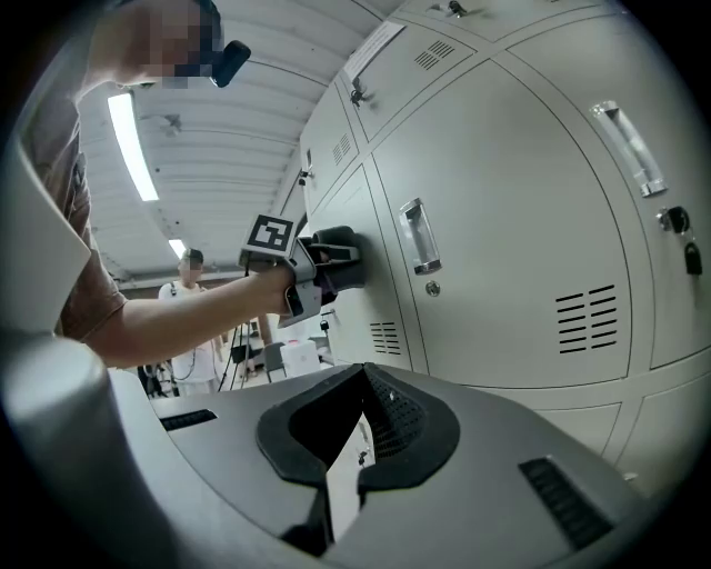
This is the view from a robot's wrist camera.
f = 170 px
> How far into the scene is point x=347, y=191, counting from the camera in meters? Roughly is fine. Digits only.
0.35
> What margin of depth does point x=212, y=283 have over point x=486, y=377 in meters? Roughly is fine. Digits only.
3.16
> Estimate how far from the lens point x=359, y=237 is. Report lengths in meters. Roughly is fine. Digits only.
0.33
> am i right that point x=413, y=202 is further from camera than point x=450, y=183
yes
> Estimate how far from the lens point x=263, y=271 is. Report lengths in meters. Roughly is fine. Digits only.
0.22
